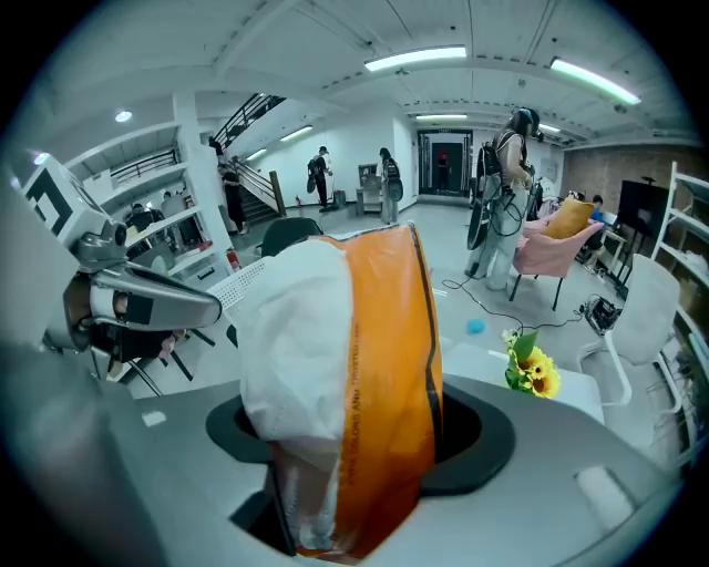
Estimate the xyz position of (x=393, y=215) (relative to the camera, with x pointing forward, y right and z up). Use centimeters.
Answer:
(340.8, 84.6, 160.1)

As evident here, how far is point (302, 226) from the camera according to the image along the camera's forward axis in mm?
654

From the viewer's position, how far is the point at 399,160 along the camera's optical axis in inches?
136.95

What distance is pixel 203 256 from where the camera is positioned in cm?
126.4

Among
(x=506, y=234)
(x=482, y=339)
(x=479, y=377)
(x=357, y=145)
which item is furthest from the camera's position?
(x=357, y=145)

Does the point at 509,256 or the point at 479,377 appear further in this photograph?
the point at 509,256

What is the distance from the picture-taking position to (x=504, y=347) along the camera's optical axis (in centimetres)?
85.1

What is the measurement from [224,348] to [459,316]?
1.857 m

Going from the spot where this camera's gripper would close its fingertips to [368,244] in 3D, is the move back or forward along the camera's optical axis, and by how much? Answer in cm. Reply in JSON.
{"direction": "back", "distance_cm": 2.6}

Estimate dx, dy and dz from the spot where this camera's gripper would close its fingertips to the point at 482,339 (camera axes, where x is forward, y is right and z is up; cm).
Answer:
(83.3, 86.1, -28.3)

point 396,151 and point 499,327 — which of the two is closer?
point 499,327

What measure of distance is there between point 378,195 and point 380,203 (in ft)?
0.783

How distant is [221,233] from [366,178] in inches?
139.78

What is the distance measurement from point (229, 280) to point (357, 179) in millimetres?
4371

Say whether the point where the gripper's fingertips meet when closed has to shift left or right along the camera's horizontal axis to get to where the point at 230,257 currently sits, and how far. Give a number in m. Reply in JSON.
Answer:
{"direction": "left", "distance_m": 1.460}

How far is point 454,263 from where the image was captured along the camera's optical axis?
1790 mm

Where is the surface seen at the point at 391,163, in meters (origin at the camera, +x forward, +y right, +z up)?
(2.855, 0.737, 2.523)

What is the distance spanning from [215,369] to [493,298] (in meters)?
2.307

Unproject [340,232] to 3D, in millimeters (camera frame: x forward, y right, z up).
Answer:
(3181, -277, 1123)

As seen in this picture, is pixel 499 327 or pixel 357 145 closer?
pixel 499 327

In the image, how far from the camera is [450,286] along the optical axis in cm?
145.1

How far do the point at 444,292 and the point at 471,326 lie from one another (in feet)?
1.399

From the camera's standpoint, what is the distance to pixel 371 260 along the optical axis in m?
0.074

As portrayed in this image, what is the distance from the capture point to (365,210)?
168.76 inches

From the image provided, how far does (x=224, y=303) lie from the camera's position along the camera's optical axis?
65.4 cm

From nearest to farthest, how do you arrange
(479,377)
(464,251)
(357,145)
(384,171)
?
(479,377), (464,251), (384,171), (357,145)

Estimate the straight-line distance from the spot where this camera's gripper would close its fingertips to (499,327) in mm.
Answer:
1393
